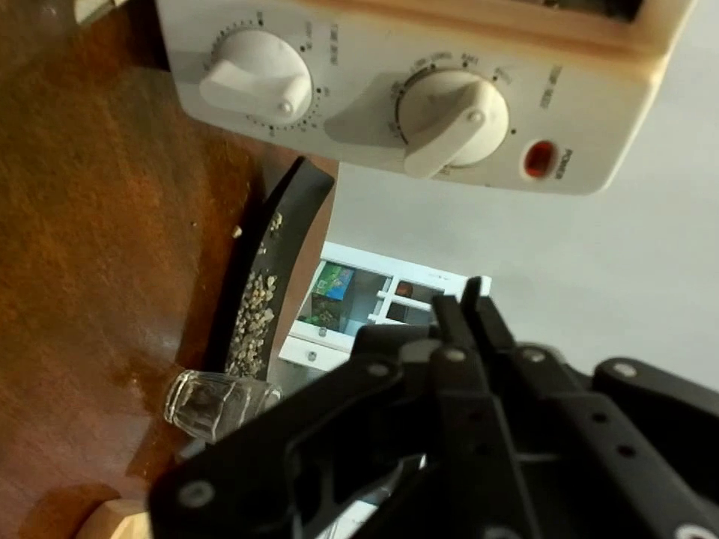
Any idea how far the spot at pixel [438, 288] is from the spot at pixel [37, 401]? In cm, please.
234.7 centimeters

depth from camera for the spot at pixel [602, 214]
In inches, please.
79.6 inches

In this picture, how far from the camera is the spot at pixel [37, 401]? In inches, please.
9.3 inches

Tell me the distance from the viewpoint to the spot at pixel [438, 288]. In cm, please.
252.9 centimeters

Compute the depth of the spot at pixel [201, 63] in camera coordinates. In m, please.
0.221 meters

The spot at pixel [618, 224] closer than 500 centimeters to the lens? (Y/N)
Y

